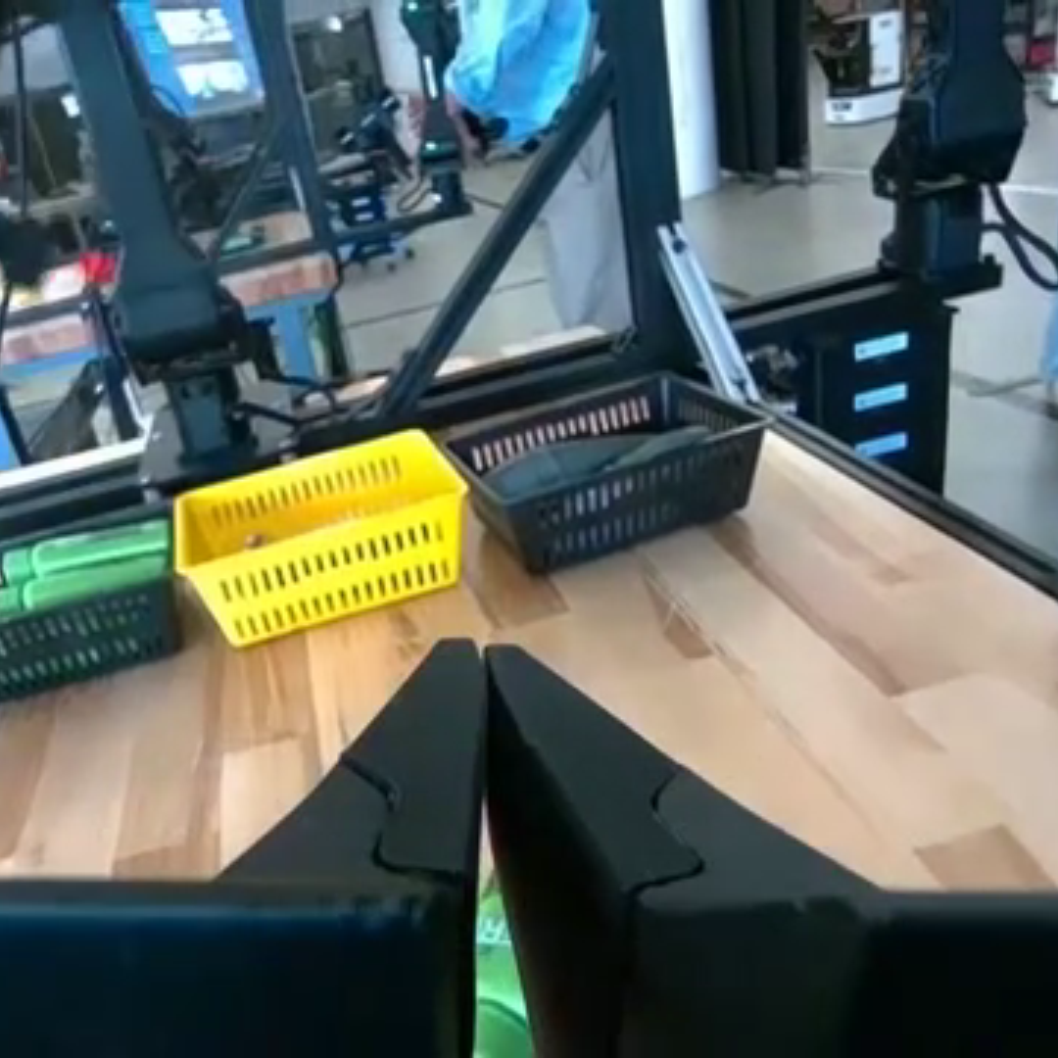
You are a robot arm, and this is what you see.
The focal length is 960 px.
Prompt: If the yellow bin seen at (321, 539) slid sideways at a constant speed, which way, right or left, would get it out of the photo later?
Response: Right

Prompt: If a marble started at the yellow bin seen at (321, 539) and rolled straight toward the right edge of the photo, would it cross the photo's centre line?
Response: Yes

